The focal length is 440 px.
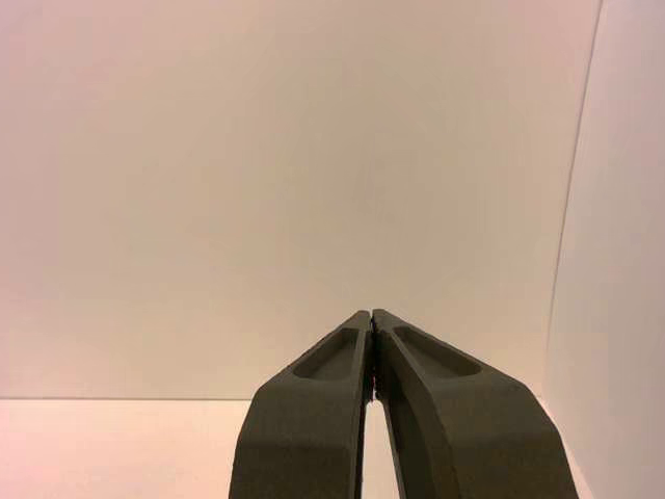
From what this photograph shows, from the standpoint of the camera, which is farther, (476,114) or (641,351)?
(476,114)

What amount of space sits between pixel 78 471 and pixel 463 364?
1.911 feet

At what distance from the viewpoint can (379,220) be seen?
52.2 centimetres

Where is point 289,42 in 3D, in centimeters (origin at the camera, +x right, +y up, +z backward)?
(-4.4, 21.4, -45.7)

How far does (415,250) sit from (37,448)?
524 millimetres

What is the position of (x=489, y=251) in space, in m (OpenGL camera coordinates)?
(0.193, -0.002, -0.537)

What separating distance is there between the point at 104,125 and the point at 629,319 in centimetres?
58.0

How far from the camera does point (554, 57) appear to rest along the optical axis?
1.525 ft

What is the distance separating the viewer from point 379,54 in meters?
0.462

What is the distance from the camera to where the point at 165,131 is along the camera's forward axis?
487 millimetres

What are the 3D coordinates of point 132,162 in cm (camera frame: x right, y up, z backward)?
(-22.3, 9.7, -49.9)

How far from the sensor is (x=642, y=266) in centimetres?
40.4

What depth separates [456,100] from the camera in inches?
18.79

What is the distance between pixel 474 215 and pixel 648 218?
0.176 metres

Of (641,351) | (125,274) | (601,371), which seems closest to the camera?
(641,351)

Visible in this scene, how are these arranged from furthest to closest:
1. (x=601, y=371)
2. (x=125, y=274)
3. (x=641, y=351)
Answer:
1. (x=125, y=274)
2. (x=601, y=371)
3. (x=641, y=351)

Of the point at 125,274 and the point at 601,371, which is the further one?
the point at 125,274

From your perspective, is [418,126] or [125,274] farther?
[125,274]

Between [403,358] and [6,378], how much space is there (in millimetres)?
694

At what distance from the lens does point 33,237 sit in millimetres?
531

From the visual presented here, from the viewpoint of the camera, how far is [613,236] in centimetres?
44.1

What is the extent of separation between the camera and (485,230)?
52.7 cm

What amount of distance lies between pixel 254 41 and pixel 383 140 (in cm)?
17.0
